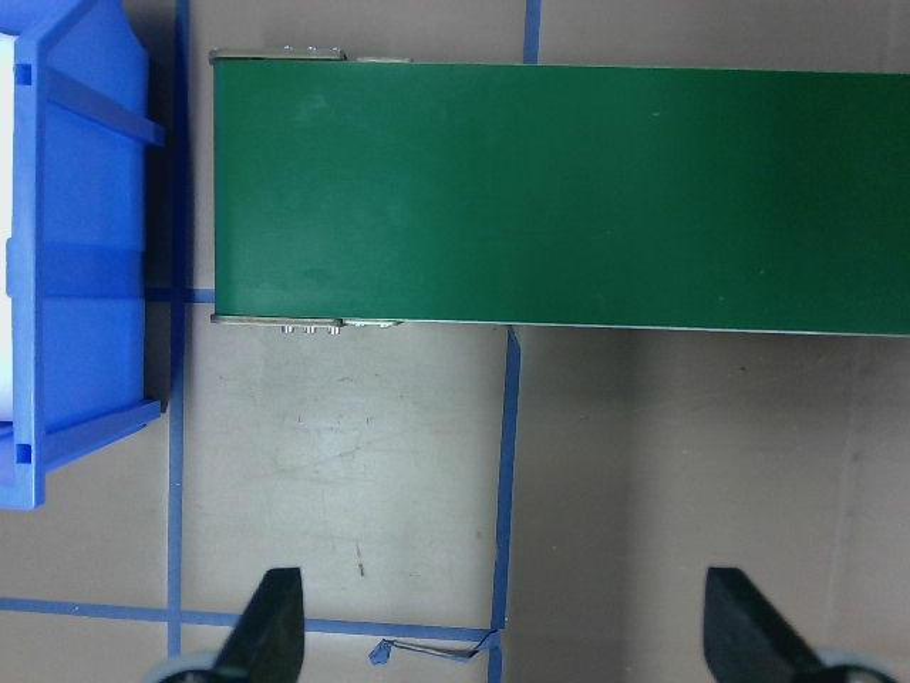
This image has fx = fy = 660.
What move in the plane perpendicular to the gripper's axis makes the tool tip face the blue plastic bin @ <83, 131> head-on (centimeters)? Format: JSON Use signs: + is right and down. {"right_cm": -22.8, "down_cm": -15.3}
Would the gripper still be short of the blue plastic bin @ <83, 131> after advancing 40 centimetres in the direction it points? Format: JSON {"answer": false}
